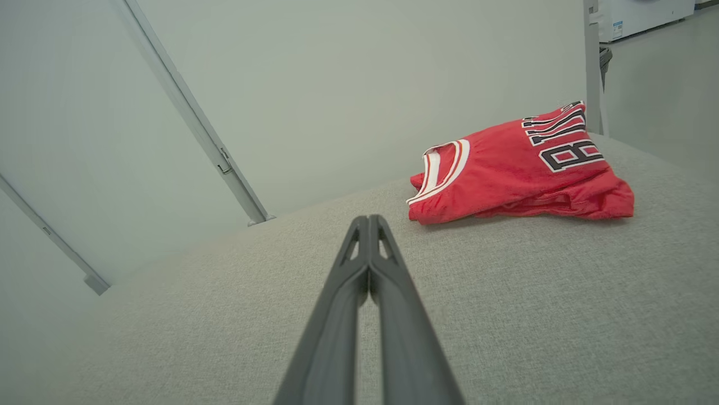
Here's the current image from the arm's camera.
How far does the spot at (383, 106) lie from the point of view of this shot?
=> It's 67.0 cm away.
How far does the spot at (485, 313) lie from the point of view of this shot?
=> It's 21.3 cm away.
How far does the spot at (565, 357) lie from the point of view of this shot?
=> It's 17.1 cm away.
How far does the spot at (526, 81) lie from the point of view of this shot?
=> It's 58.6 cm away.
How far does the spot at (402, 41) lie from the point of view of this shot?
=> It's 59.7 cm away.
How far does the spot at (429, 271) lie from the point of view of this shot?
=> It's 26.4 cm away.
